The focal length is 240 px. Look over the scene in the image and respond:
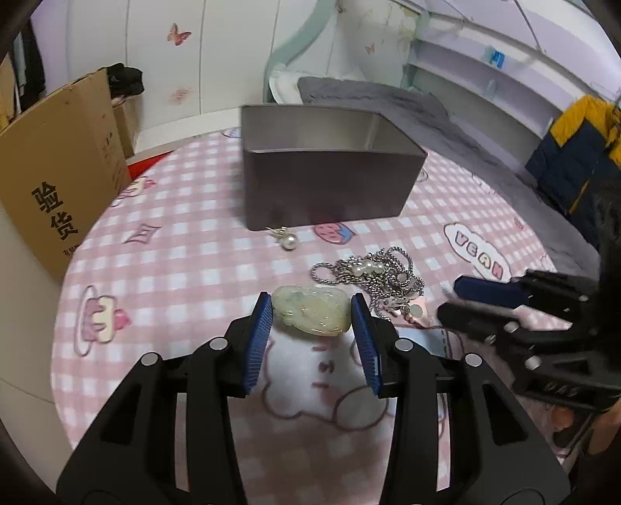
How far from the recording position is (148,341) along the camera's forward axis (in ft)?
0.355

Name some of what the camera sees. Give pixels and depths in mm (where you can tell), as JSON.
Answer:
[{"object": "pearl earring", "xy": [287, 239], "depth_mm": 176}, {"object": "open grey metal box", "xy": [326, 187], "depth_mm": 165}, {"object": "pale green jade pendant", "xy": [311, 309], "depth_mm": 117}, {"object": "pink checked tablecloth", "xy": [186, 272], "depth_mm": 144}, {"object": "cardboard box", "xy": [58, 171]}]

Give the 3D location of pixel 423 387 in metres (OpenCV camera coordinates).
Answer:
(0.033, 0.043, 0.055)

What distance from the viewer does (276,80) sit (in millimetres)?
1103

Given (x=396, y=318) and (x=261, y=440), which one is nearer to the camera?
(x=261, y=440)

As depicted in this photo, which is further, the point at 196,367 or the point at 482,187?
the point at 482,187

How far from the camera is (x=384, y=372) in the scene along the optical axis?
0.220ft

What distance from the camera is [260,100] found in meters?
1.231

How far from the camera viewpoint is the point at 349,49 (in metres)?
1.184

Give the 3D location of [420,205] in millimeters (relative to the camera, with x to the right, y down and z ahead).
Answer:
(114, -35, 233)

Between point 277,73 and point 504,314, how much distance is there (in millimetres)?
1422

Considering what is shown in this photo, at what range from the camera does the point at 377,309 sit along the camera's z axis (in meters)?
0.147

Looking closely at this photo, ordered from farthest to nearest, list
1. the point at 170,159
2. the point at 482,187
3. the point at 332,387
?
the point at 482,187, the point at 170,159, the point at 332,387

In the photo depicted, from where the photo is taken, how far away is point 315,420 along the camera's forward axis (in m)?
0.098

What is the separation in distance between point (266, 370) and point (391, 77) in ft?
6.578

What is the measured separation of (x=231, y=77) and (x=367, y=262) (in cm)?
133.3

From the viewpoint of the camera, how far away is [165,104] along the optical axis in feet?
3.075

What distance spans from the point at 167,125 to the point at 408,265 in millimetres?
1312
